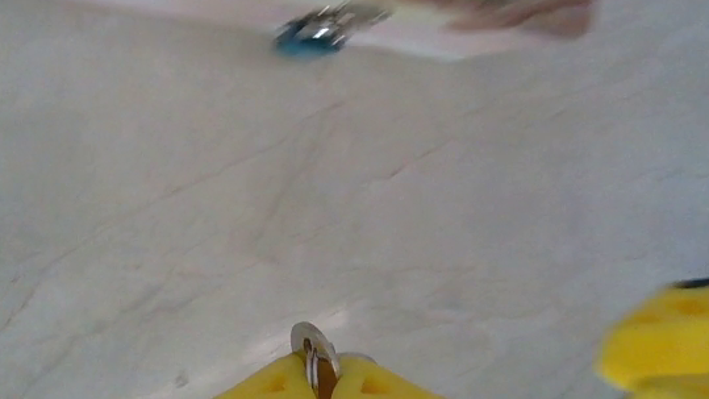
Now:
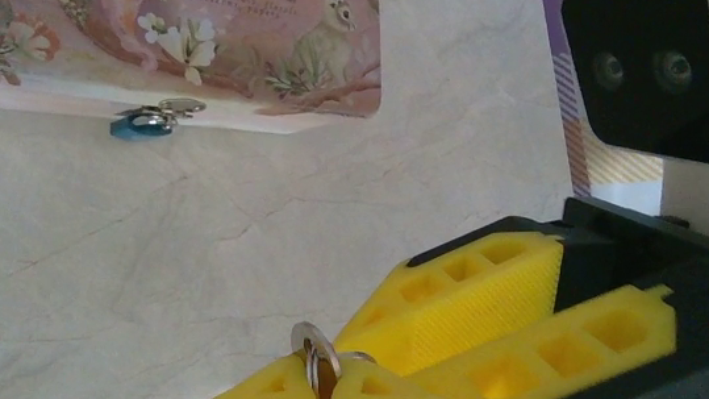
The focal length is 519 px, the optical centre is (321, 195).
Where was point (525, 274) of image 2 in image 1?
out of view
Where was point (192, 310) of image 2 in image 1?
[336, 255]
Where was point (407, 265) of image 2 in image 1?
moved
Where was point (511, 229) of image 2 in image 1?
moved
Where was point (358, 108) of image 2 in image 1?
[565, 29]
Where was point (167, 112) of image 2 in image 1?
[345, 19]
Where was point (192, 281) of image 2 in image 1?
[338, 223]
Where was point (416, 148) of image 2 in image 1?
[595, 87]
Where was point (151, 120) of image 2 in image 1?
[317, 33]
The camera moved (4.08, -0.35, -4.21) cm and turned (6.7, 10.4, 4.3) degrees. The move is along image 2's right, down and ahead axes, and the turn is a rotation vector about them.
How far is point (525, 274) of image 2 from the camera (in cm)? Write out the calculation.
Same point in image 1: out of view, so can't triangulate
Estimated depth: about 12.2 cm
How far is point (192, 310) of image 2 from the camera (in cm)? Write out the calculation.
Same point in image 1: (336, 255)
Lens distortion: small
Corrected for the turn = (336, 255) rotated by (-6.7, -10.4, -4.3) degrees = (247, 321)
Shift in x = 247 - 192 = 55 px
Pixels from centre = 247 - 321 = -74 px
Depth = (focal length * move right - pixels from centre * move ahead) / shift = (519 * 4.08 - (-74) * (-4.21)) / 55 = (2117.52 - 311.54) / 55 = 1805.98 / 55 = 32.8 cm
